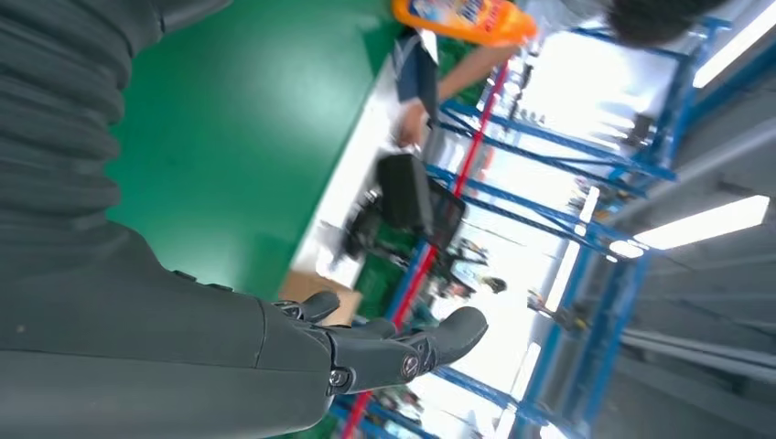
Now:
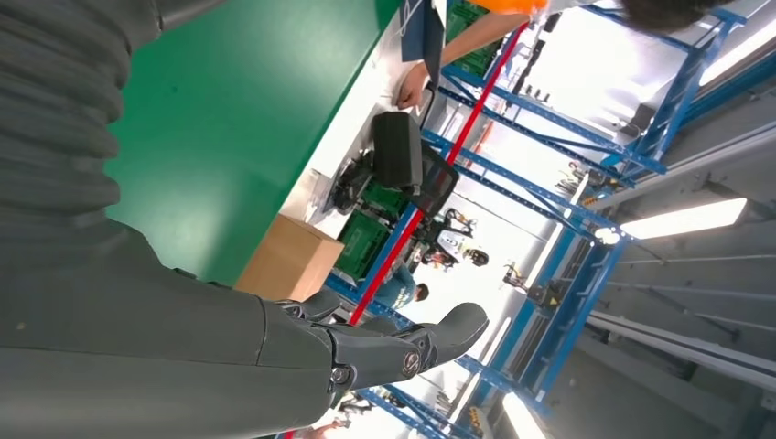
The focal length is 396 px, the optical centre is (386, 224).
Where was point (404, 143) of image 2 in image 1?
[410, 182]
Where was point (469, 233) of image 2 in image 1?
[484, 261]
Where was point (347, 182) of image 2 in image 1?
[356, 228]
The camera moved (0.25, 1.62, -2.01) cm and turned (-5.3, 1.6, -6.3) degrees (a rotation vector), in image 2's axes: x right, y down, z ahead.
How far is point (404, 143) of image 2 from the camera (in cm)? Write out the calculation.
Match in image 1: (410, 182)
Lens distortion: small
Without the rotation = (410, 182) rotated by (5.3, -1.6, 6.3) degrees = (406, 147)
Shift in y = 147 - 143 = 4 px, too small to triangulate
Estimated depth: about 106.9 cm
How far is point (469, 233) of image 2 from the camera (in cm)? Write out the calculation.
Match in image 1: (484, 261)
Lens distortion: small
Without the rotation = (484, 261) rotated by (5.3, -1.6, 6.3) degrees = (469, 234)
Shift in y = 234 - 233 = 1 px, too small to triangulate
Estimated depth: about 416.7 cm
